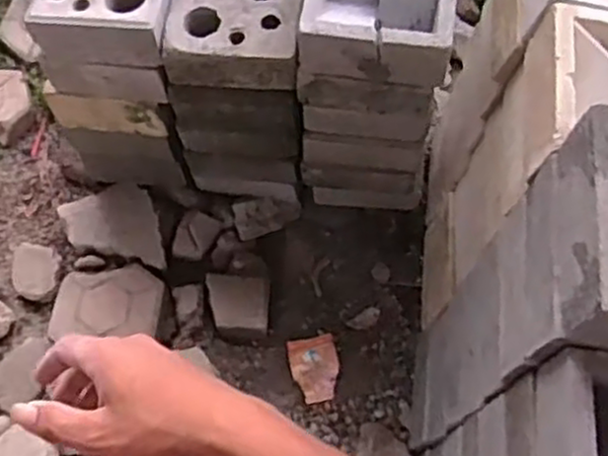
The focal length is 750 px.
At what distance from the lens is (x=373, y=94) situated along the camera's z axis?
3.554 feet

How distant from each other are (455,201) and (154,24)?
1.926 feet

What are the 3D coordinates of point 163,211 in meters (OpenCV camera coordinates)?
(-0.279, -0.036, 1.479)

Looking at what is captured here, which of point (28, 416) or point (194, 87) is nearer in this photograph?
point (28, 416)

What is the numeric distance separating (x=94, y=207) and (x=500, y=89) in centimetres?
82.5

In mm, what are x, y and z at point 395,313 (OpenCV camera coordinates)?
(169, 154, 1442)

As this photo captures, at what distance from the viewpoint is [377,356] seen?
141.7 centimetres

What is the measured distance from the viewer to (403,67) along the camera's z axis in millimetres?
994

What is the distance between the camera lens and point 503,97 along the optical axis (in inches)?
40.46

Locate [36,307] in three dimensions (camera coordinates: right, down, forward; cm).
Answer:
(-50.7, 14.6, 142.5)

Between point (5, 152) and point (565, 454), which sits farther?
point (5, 152)

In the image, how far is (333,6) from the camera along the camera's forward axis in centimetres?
102.8

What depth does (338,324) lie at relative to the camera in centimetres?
143.7

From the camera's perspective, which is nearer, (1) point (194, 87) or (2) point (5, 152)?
(1) point (194, 87)

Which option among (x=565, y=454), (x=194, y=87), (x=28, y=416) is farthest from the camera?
(x=194, y=87)

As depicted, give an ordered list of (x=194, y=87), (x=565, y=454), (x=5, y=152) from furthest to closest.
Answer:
(x=5, y=152) → (x=194, y=87) → (x=565, y=454)

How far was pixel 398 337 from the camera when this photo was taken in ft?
4.665

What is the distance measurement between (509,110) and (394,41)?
0.599ft

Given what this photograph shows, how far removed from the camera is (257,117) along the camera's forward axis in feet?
4.008

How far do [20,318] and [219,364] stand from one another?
0.388 meters

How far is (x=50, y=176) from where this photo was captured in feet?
5.022

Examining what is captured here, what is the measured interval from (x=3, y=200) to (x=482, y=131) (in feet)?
3.165

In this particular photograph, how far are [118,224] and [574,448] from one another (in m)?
0.983
